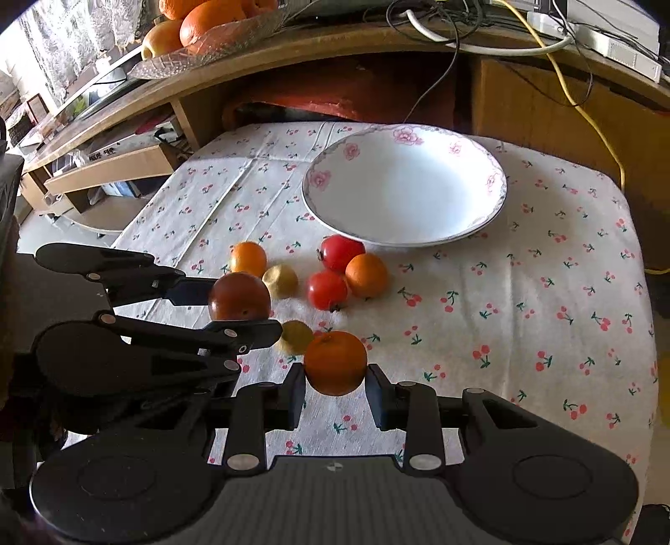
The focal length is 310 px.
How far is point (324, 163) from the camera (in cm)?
29.2
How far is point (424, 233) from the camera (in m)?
0.243
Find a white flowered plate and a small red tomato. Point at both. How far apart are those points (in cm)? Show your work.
White flowered plate: at (389, 184), depth ≈ 28.9 cm
Small red tomato: at (338, 250), depth ≈ 23.1 cm
Difference in the image plane ≈ 9.1 cm
Depth difference = 28.9 - 23.1 = 5.8 cm
Total distance = √(difference in the image plane² + depth difference²) = √(9.1² + 5.8²) = 10.8 cm
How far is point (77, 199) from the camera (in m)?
0.711
